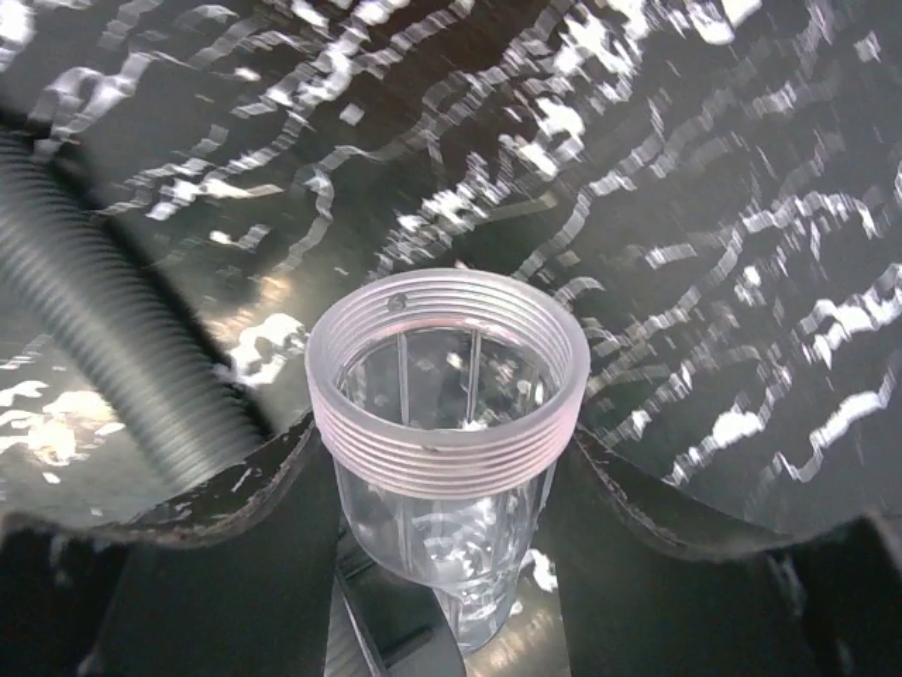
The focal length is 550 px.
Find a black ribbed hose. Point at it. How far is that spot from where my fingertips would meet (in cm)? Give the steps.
Where the fingertips would meet: at (450, 416), depth: about 14.9 cm
Black ribbed hose: at (64, 268), depth: about 24.1 cm
Forward = object depth - fingertip depth = 24.1 - 14.9 = 9.2 cm
Right of the fingertips: about -17.1 cm
Down from the fingertips: about -5.3 cm
Distance = sqrt(forward^2 + right^2 + down^2) = sqrt(9.2^2 + (-17.1)^2 + (-5.3)^2) = 20.1 cm
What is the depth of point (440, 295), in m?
0.13
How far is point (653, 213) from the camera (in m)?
0.30
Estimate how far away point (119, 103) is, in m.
0.28
